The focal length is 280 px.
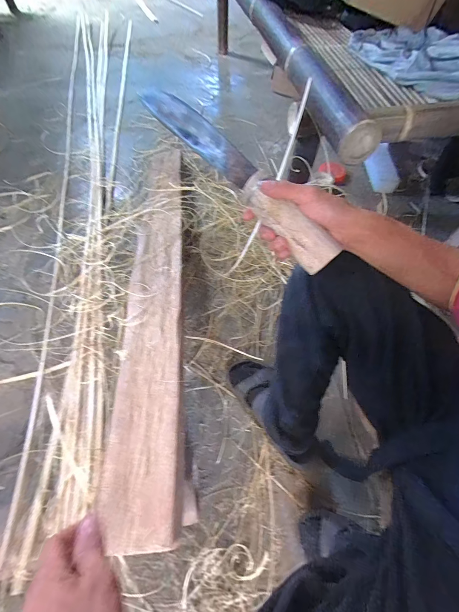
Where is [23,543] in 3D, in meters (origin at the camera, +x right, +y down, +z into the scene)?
(-0.302, 0.349, 0.407)

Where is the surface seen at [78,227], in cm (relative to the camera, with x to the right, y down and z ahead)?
(-45.7, -23.8, 83.7)

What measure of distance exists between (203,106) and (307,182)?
0.754 m

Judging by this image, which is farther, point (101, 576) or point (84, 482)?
point (84, 482)

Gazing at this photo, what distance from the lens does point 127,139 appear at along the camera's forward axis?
106.5cm

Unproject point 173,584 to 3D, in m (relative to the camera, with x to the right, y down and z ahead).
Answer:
(-0.091, 0.457, 0.455)

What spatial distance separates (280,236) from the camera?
31.8 cm

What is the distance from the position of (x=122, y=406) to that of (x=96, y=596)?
32.1 centimetres

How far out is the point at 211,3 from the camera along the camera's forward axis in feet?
5.112

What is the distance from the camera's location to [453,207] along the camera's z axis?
0.940 m

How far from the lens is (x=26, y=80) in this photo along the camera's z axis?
4.376 ft

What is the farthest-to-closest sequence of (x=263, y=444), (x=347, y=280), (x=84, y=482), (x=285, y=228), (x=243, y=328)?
(x=243, y=328)
(x=263, y=444)
(x=84, y=482)
(x=347, y=280)
(x=285, y=228)

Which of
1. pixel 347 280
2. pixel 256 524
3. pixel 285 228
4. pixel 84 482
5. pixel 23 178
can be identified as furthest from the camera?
pixel 23 178

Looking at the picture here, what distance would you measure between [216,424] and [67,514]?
0.281 meters

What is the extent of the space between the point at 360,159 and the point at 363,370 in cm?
44.3

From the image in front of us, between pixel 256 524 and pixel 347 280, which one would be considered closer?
pixel 347 280

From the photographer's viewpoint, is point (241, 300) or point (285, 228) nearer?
point (285, 228)

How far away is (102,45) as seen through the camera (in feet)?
5.008

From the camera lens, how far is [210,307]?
0.730m

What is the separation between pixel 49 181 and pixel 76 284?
1.634 ft

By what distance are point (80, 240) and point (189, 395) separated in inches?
21.53

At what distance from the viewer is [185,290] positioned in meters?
0.763

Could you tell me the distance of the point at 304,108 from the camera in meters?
0.631
